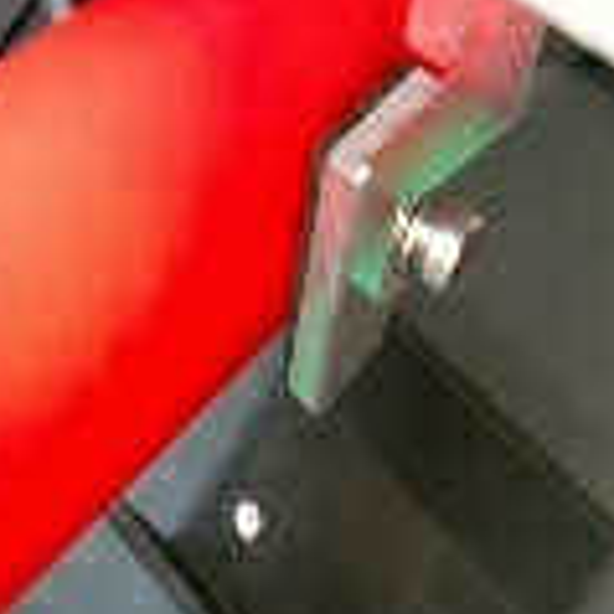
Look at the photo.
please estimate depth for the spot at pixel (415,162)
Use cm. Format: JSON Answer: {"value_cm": 12.2}
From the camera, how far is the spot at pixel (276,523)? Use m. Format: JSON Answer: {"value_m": 0.305}
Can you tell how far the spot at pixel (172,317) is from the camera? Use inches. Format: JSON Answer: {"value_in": 4.6}
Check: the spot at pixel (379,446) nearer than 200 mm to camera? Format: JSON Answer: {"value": false}
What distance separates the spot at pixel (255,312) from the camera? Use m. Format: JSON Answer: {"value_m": 0.133}
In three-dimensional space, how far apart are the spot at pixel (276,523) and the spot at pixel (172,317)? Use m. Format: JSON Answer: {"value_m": 0.198}
